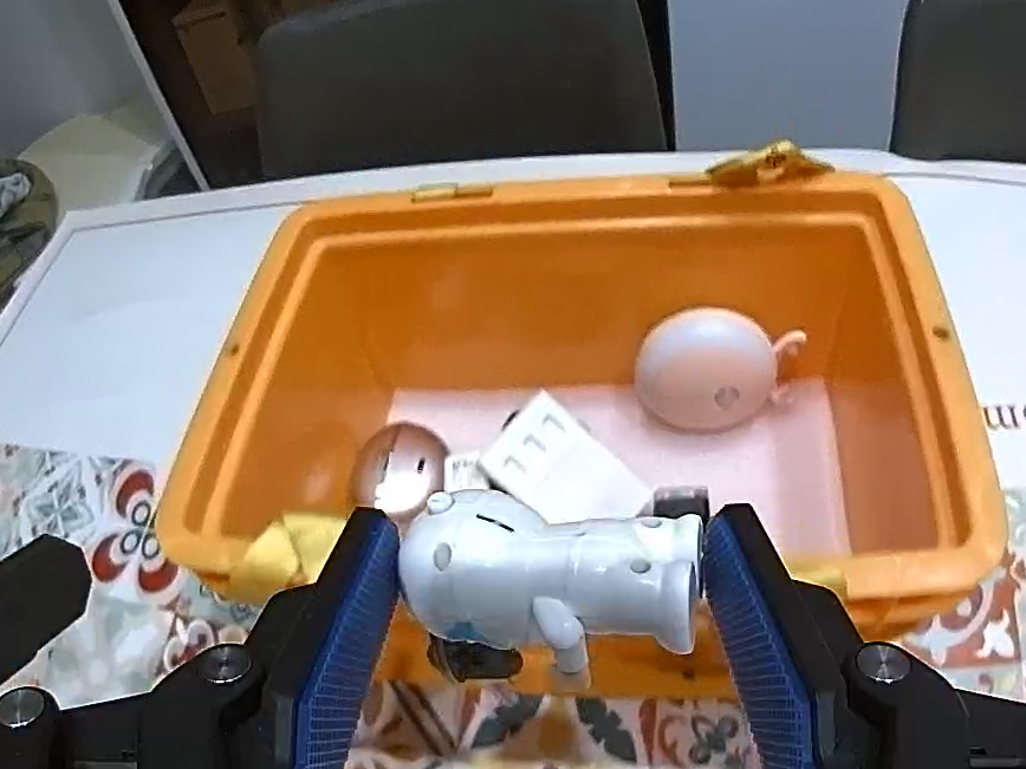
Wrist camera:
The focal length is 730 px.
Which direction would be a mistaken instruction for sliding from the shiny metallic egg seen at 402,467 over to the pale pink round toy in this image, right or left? Left
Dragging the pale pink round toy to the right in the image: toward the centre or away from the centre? Away from the centre
